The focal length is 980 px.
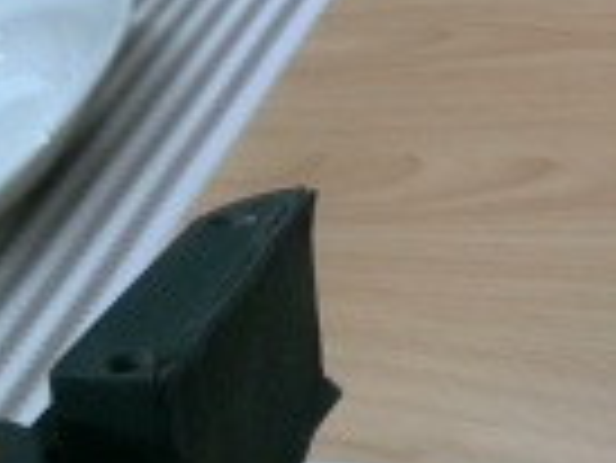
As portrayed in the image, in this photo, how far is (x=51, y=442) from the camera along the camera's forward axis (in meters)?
0.076

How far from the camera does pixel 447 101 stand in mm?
329

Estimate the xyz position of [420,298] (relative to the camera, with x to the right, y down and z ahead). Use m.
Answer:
(0.032, 0.019, 0.276)

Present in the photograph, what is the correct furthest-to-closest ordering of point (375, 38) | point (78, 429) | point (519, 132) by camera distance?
point (375, 38) > point (519, 132) > point (78, 429)

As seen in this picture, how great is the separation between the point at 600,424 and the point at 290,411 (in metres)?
0.145

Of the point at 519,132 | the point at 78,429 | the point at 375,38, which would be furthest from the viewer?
the point at 375,38

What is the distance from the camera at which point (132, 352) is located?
2.97 inches

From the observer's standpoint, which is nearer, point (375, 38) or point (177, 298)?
point (177, 298)

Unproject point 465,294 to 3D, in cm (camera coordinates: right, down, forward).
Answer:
(4.3, 1.7, 26.9)

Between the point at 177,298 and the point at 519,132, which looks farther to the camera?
the point at 519,132

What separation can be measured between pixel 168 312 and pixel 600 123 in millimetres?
226

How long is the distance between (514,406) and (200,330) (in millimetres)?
172

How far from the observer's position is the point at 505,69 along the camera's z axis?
1.059 feet

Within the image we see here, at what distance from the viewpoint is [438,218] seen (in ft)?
0.964

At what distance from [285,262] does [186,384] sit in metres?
0.022

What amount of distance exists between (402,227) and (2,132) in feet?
0.815

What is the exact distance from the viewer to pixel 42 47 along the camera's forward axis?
0.488 metres

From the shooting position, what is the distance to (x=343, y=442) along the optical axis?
10.17 inches

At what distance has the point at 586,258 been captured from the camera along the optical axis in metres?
0.252

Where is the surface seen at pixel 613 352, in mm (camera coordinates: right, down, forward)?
(74, 30, 229)

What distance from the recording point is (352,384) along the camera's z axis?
0.269 meters

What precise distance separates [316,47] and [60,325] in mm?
139
